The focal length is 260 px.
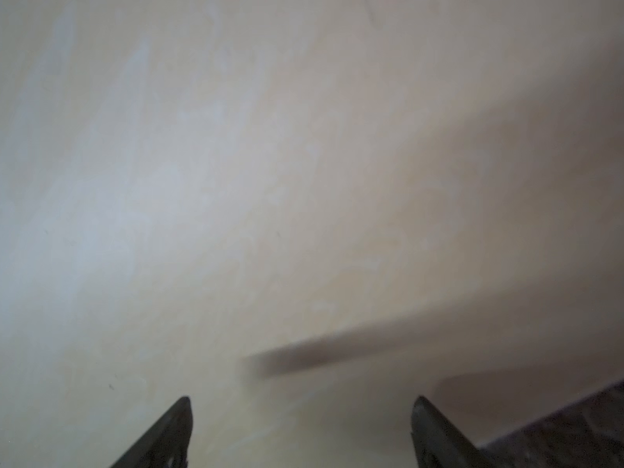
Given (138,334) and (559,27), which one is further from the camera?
(138,334)

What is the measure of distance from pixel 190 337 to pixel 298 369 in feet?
0.174

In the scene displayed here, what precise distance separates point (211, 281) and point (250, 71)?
0.261ft

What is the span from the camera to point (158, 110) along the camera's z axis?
0.336 ft

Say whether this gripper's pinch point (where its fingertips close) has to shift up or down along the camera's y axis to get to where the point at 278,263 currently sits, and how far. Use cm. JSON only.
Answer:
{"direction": "up", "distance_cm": 4.0}

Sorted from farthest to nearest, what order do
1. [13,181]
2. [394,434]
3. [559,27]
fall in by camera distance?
[13,181] → [394,434] → [559,27]

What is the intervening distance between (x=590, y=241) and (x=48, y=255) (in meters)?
0.228

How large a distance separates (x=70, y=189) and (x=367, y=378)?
0.509 feet

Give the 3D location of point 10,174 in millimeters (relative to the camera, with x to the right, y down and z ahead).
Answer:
(-154, -28, 125)

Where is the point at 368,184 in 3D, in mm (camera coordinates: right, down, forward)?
(20, -16, 94)

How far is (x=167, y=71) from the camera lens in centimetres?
9.9

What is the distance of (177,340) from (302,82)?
0.119 meters

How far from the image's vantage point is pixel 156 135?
10.5 cm

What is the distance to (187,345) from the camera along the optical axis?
121 millimetres

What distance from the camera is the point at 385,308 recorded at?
0.099 m

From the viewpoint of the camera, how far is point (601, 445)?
0.091 meters

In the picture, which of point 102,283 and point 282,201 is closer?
point 282,201

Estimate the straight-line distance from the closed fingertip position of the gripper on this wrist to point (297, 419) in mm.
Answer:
32

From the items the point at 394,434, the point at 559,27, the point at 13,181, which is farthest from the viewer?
the point at 13,181

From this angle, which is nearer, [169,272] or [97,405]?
[169,272]

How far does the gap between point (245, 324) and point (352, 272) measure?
0.170 feet

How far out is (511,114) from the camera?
0.275 ft

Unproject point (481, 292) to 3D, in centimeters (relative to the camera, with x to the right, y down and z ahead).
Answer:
(5.7, 1.9, 9.2)

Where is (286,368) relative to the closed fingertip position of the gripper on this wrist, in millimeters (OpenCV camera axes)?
(-11, 2, 17)

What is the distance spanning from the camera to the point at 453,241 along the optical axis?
0.300 feet

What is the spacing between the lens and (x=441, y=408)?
0.329ft

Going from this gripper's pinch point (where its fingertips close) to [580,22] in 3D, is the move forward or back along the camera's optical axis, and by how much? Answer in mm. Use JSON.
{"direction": "back", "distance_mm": 17}
